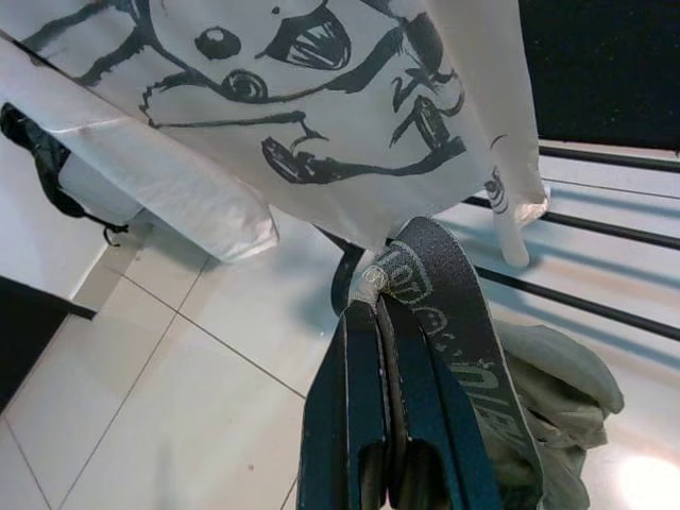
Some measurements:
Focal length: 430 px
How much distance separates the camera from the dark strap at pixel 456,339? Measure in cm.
11.6
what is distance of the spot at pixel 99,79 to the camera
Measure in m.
0.350
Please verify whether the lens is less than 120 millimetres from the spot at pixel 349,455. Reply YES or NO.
YES
